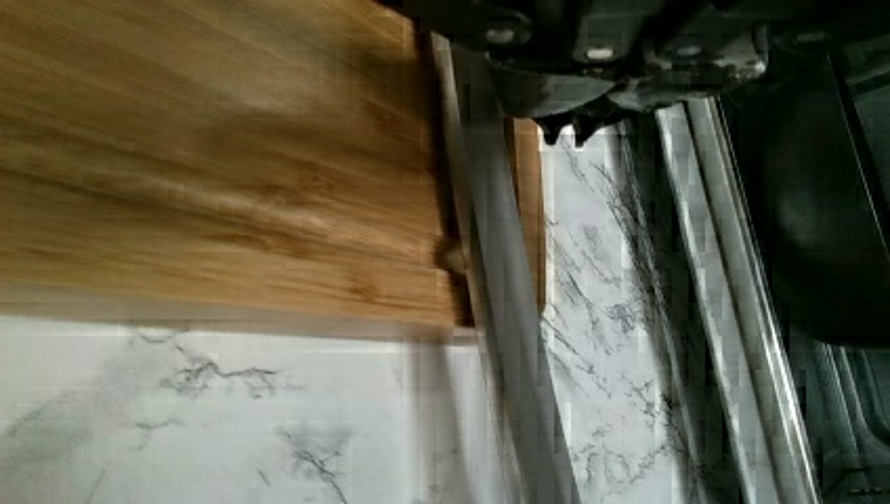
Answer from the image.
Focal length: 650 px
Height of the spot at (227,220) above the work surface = 1.9cm
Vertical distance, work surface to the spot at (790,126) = 7.6cm
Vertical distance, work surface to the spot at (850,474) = 3.7cm
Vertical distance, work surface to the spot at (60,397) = 0.0cm
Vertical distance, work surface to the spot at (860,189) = 9.7cm
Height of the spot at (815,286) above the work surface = 6.7cm
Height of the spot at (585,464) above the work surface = 0.0cm
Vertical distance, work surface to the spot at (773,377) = 4.6cm
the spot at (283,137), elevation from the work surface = 2.0cm
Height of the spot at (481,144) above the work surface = 3.5cm
